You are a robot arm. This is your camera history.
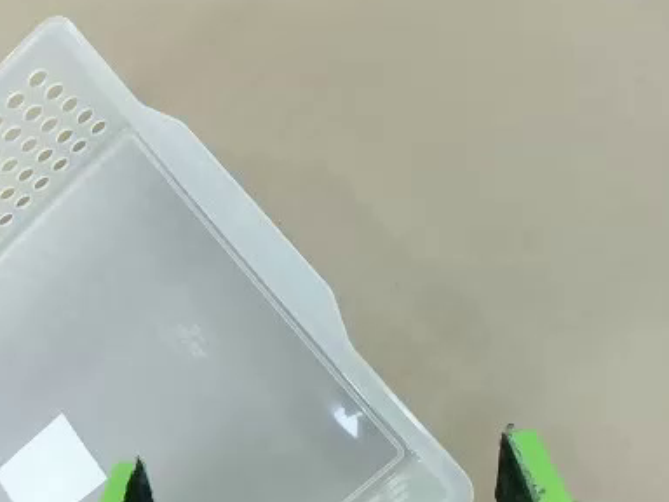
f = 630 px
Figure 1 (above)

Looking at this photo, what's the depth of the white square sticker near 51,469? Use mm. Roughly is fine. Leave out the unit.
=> 233
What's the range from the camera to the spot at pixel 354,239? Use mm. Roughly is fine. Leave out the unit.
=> 250
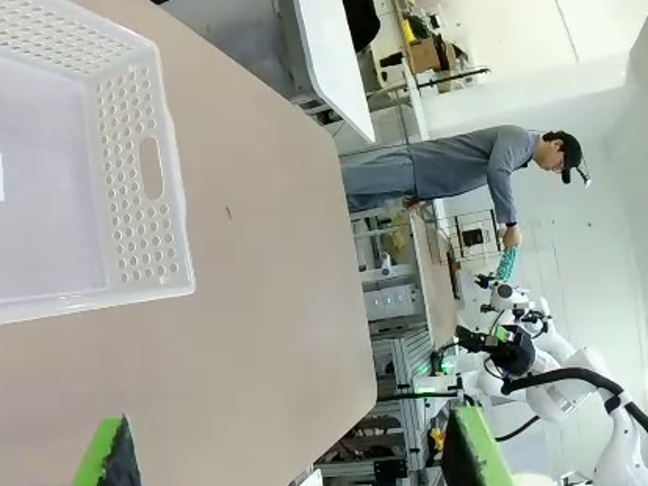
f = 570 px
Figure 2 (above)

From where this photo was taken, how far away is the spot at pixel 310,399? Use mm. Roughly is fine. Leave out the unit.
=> 1078
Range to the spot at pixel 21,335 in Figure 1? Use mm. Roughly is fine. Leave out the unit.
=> 242
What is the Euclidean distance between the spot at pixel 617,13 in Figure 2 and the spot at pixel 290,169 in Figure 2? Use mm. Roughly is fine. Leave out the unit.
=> 3865
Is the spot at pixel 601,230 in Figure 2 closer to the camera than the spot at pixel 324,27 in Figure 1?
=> No
